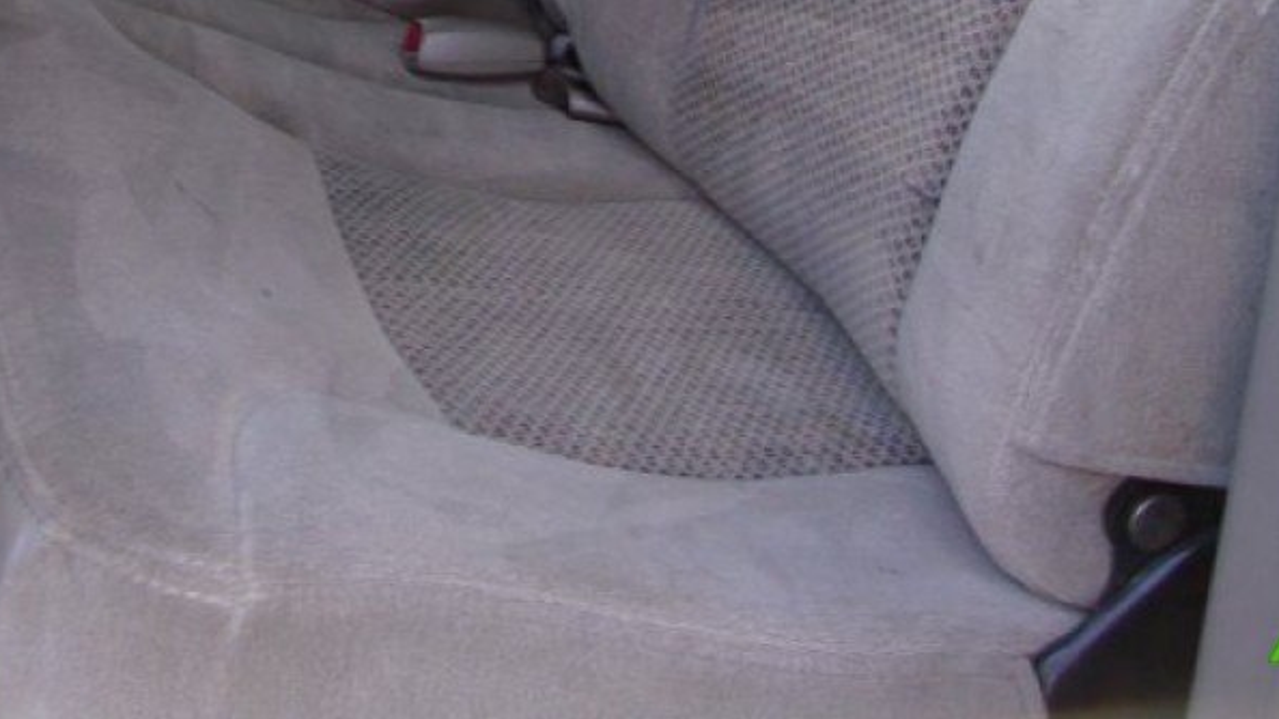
The real width of the seat belt buckle at (472, 48) is roughly 0.04 m.
